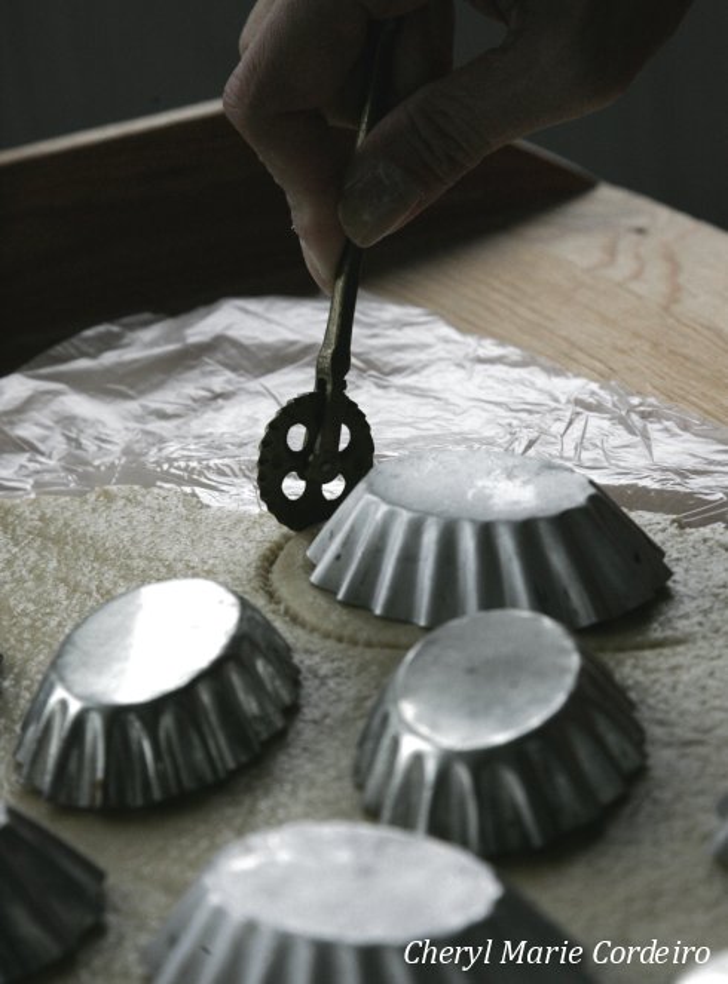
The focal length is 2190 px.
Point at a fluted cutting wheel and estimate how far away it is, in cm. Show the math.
Location: (297, 454)
Opposite edges: (280, 521), (343, 395)
Apparent size = √((343 - 280)² + (521 - 395)²) = 141 px
Real size ≈ 3.1 cm
Depth = focal length · real size / apparent size = 2190 · 3.1 / 141 = 48.1 cm
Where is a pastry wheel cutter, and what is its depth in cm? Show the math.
Location: (329, 416)
Opposite edges: (302, 527), (391, 20)
Apparent size = √((391 - 302)² + (527 - 20)²) = 515 px
Real size ≈ 11.3 cm
Depth = focal length · real size / apparent size = 2190 · 11.3 / 515 = 48.1 cm
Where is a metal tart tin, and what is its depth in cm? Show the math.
Location: (483, 540)
Opposite edges: (320, 535), (661, 552)
Apparent size = √((661 - 320)² + (552 - 535)²) = 341 px
Real size ≈ 6.8 cm
Depth = focal length · real size / apparent size = 2190 · 6.8 / 341 = 43.7 cm
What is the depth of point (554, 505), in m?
0.434
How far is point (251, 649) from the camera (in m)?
0.412
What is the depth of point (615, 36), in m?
0.504
